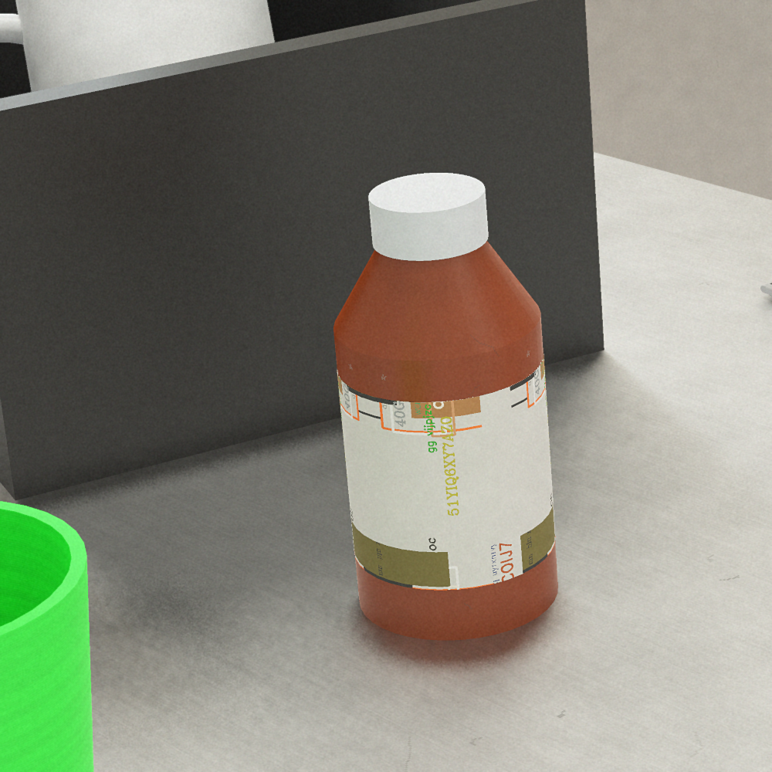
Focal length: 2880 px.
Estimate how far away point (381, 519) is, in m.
0.755
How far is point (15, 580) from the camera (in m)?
0.594
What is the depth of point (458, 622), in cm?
75.9
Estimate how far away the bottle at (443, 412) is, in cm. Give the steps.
Actual size ~ 12.3 cm
Edge pixels: (426, 174), (460, 639)
Size in pixels = sqrt((460 - 426)**2 + (639 - 174)**2) = 466 px
Distance from the camera = focal length * actual size / size in pixels = 2880 * 12.3 / 466 = 76.0 cm
